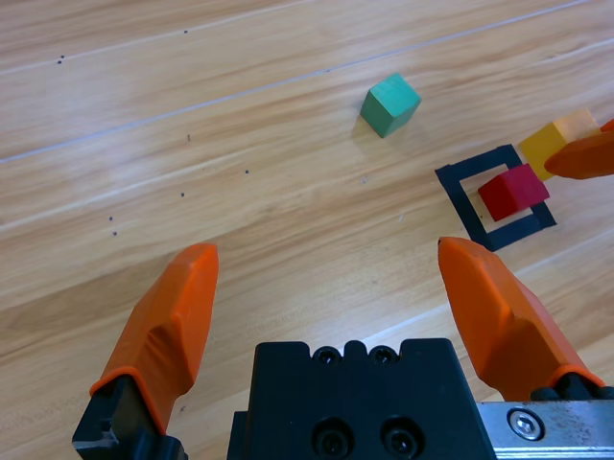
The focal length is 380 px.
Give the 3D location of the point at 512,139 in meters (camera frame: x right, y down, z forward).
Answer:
(0.236, -0.107, 0.427)

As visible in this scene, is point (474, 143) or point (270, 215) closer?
point (270, 215)

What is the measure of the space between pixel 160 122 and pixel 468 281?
0.363 m

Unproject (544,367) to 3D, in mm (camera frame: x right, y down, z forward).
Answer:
(55, 31, 86)

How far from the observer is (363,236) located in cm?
37.6

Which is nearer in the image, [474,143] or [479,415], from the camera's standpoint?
[479,415]

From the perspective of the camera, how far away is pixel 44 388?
1.013 feet

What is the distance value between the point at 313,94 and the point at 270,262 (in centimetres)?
19.4

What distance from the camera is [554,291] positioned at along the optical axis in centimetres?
38.0

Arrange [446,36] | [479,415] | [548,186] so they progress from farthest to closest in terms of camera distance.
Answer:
[446,36] > [548,186] > [479,415]

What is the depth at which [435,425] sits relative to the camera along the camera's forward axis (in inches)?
2.54

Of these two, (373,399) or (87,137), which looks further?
(87,137)

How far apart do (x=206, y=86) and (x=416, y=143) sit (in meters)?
0.236

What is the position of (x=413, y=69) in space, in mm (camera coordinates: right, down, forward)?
(126, -192, 440)

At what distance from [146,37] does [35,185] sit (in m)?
0.198

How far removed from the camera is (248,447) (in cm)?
6.2

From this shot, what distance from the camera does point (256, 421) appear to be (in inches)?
2.62

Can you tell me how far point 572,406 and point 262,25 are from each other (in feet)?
1.532

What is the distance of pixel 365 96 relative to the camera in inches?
16.63

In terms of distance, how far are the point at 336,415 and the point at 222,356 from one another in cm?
28.5

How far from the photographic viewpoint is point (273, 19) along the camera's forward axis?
0.438 m

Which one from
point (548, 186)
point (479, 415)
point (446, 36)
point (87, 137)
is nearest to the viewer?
point (479, 415)

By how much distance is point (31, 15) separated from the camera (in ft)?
1.336
